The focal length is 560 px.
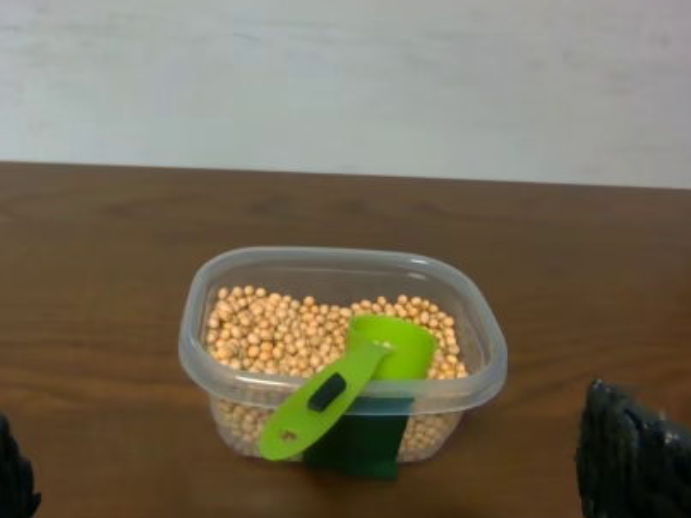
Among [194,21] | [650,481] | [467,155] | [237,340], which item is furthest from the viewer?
[467,155]

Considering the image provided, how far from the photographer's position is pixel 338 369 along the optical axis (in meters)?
0.241

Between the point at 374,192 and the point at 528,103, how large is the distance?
7.33 inches

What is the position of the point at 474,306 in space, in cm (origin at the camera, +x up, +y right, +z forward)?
(-2.5, 6.8, 30.9)

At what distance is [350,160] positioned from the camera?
615 mm

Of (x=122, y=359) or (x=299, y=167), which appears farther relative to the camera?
(x=299, y=167)

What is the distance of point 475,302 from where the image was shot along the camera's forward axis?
0.310 m

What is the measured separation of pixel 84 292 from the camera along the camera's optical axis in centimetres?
39.3

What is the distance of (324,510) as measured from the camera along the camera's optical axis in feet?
0.895

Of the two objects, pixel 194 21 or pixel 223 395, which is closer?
pixel 223 395

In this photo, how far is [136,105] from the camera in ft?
1.816

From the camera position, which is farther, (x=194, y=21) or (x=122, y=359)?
(x=194, y=21)

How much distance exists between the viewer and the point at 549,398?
14.23 inches

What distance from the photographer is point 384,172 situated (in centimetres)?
62.7

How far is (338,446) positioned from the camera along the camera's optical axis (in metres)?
0.279

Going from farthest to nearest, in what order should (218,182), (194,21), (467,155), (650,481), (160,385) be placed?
1. (467,155)
2. (218,182)
3. (194,21)
4. (160,385)
5. (650,481)

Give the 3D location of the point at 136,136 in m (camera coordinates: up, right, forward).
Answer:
(0.131, -0.223, 0.571)

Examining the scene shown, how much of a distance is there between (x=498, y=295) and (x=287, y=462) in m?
0.234

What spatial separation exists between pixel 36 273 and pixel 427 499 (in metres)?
0.323

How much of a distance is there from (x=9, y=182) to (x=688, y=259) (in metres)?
0.655

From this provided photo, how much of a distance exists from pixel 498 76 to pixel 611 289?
0.243 m

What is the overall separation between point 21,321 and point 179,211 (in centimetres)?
19.0

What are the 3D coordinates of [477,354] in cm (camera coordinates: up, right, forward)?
(-4.8, 6.6, 29.1)
